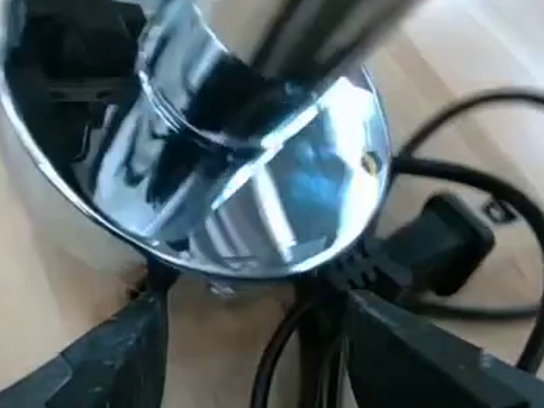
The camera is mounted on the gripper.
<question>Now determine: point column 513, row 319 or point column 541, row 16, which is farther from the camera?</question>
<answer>point column 541, row 16</answer>
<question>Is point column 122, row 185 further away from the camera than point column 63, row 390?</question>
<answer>yes</answer>
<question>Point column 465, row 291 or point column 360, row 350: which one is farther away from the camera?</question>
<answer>point column 465, row 291</answer>
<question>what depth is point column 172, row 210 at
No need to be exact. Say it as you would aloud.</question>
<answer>eleven centimetres</answer>
